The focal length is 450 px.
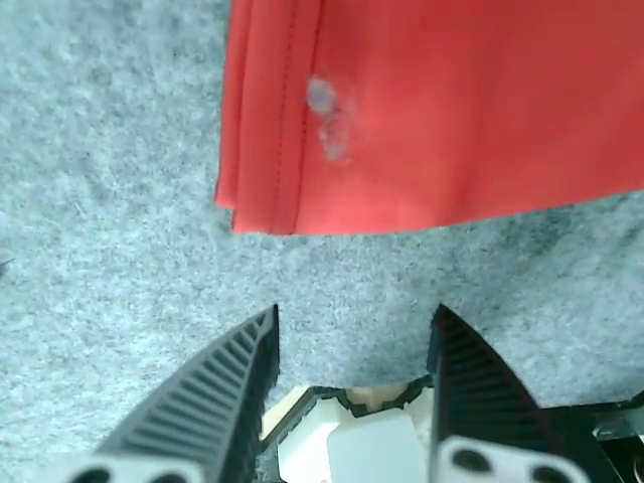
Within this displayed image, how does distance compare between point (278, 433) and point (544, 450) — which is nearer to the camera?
point (544, 450)

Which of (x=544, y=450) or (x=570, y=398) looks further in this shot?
(x=570, y=398)

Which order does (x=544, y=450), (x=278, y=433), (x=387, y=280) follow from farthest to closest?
(x=278, y=433) > (x=387, y=280) > (x=544, y=450)

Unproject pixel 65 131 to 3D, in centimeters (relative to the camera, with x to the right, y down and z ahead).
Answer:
(-7.4, -3.2, 13.3)

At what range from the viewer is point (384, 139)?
5.37 inches

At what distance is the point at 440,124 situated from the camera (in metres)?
0.135

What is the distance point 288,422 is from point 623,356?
0.607 ft

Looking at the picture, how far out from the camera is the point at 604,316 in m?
0.222

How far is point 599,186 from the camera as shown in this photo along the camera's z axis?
162mm

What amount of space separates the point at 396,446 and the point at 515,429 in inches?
6.31

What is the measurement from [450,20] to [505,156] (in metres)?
0.048

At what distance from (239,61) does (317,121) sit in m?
0.026

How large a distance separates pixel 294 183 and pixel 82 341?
0.383ft

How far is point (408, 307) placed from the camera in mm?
194

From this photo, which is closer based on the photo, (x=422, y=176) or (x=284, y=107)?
(x=284, y=107)

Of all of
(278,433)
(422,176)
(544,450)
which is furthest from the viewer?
(278,433)

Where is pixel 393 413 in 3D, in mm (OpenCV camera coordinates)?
(38, 87, 232)

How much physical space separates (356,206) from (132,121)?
72mm

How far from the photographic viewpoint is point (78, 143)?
13.5 centimetres

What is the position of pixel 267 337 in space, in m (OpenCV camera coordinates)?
(-0.013, 0.024, 0.112)

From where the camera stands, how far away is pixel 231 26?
0.119 m

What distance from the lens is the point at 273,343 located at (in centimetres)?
11.8

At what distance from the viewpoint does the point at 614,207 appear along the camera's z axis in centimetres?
17.9
